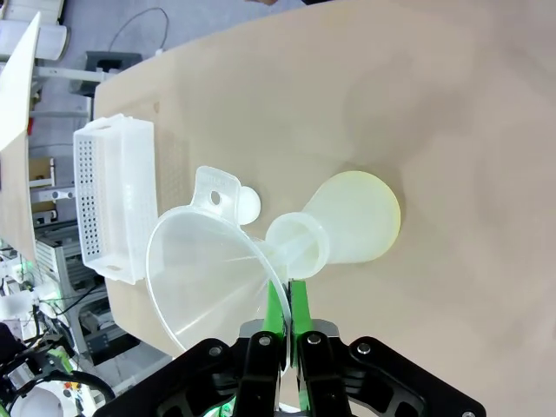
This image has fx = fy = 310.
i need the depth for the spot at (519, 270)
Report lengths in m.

0.27 m

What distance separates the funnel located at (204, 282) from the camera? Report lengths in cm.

18 cm

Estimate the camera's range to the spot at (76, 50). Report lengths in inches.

89 in

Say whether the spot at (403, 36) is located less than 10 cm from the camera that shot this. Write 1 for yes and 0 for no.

0

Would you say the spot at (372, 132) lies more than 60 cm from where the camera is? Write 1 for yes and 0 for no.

0

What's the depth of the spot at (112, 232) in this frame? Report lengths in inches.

25 in

